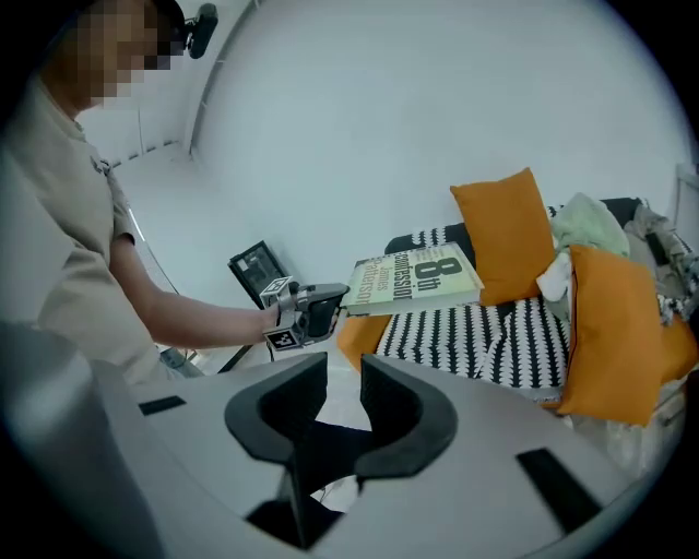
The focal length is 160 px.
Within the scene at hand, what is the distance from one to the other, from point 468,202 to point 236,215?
1332mm

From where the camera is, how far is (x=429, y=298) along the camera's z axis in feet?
0.868

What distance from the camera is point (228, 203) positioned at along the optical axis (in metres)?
0.978

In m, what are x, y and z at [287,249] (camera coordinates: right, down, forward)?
(-0.407, -0.182, 1.067)

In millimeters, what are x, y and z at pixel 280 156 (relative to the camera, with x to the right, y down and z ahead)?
(-341, -601, 688)

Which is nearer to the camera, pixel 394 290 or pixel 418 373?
pixel 418 373

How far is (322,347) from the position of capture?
4.023 ft

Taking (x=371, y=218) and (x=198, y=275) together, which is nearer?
(x=371, y=218)

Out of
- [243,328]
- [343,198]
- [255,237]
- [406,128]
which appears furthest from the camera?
[255,237]

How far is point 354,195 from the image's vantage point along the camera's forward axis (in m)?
0.716

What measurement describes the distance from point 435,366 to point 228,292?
164.6 centimetres

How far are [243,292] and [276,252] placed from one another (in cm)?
61.8

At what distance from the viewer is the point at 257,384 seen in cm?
6.1

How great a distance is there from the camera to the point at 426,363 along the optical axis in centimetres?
44.3

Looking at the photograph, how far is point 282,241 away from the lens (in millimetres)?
1041

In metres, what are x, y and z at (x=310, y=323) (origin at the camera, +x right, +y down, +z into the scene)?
(-0.074, 0.092, 0.312)

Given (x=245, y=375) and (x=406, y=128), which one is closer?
(x=245, y=375)

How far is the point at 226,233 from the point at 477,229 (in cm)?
159.4

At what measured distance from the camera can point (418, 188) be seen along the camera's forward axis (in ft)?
1.950

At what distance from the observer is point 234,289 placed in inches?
53.07

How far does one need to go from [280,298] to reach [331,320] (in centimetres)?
11.3

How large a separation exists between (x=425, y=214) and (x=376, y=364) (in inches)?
28.23

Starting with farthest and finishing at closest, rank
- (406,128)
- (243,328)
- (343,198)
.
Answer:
(343,198)
(406,128)
(243,328)
